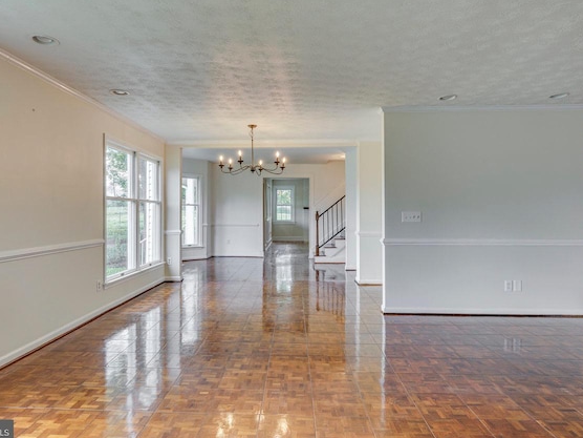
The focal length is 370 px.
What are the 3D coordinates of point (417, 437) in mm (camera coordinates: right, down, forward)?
(654, 1133, 1946)

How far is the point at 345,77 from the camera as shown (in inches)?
130

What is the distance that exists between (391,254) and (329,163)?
5.73m

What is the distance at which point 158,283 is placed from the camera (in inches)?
234

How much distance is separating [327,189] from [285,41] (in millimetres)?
7322

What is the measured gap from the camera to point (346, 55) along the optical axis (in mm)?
2830

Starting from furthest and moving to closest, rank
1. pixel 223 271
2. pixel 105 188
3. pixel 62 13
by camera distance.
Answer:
pixel 223 271 → pixel 105 188 → pixel 62 13

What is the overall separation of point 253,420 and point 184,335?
1.62 metres

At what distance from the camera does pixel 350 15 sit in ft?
7.44

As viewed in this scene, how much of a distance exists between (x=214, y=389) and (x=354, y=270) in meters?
5.33

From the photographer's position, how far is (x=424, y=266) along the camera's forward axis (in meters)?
4.32

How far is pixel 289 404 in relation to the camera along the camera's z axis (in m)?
2.24

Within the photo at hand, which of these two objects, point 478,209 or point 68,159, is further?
point 478,209

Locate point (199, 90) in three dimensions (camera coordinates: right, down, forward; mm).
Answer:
(-906, -1260, 3597)

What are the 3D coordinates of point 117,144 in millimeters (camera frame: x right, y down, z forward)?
(-2183, -936, 4547)

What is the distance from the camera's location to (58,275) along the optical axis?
11.1 ft

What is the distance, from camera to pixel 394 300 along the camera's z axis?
4.33 m

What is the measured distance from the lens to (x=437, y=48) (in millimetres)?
2771

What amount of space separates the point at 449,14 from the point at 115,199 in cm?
401

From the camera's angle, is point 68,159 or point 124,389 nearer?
point 124,389

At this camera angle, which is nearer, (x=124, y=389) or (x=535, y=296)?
(x=124, y=389)

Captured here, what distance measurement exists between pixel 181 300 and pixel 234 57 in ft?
10.7

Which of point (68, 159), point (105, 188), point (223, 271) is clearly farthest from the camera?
point (223, 271)
